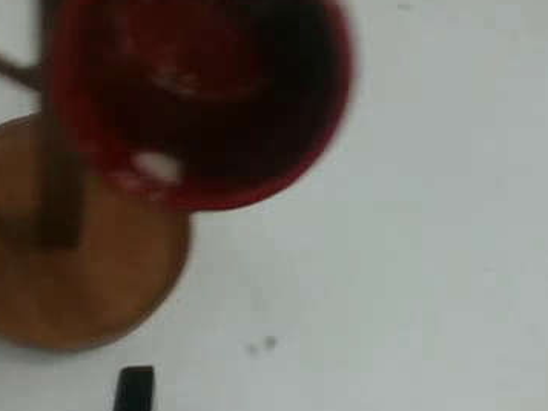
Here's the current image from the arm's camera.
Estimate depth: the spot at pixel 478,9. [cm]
68.9 centimetres.
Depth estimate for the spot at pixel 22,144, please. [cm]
53.5 centimetres.
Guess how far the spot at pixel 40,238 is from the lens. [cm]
50.1 centimetres.
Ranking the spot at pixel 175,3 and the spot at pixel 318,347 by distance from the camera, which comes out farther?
The spot at pixel 318,347.
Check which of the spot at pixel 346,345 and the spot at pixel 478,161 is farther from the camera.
The spot at pixel 478,161.
